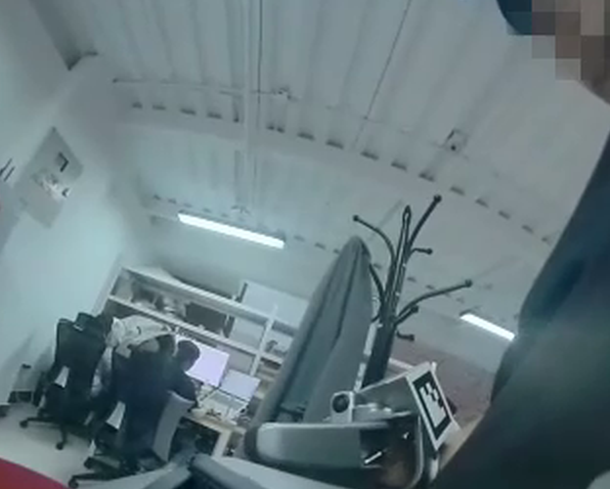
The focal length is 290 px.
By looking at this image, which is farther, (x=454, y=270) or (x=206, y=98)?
(x=454, y=270)

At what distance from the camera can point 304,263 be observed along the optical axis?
12.715ft

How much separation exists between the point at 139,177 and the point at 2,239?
236.0 cm

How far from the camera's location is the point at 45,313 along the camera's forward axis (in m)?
1.742

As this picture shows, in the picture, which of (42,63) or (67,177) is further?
(67,177)

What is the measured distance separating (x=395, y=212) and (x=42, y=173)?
2846mm

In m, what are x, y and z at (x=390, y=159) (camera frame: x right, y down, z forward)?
(0.647, -0.637, 2.365)

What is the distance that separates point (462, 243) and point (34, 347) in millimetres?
3983

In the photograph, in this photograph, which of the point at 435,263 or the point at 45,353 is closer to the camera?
the point at 45,353

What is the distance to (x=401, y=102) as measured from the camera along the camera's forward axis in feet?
6.327

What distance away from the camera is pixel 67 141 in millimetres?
1664

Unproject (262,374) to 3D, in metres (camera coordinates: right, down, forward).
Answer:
(-0.376, 1.331, 2.852)

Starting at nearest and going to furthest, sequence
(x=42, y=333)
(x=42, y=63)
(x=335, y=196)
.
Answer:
(x=42, y=63)
(x=42, y=333)
(x=335, y=196)

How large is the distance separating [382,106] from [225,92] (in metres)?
1.060

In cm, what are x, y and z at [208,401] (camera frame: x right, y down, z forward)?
(-74.0, 130.4, 211.9)

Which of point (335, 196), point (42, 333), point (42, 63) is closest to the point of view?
point (42, 63)

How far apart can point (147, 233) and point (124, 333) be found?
9.312 ft

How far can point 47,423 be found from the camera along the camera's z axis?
1.493 meters

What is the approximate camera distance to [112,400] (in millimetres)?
1295

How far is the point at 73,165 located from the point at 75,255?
0.833m

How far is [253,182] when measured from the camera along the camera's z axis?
2.939 metres

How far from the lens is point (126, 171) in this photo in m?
2.725

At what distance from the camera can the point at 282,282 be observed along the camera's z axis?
3.985 m
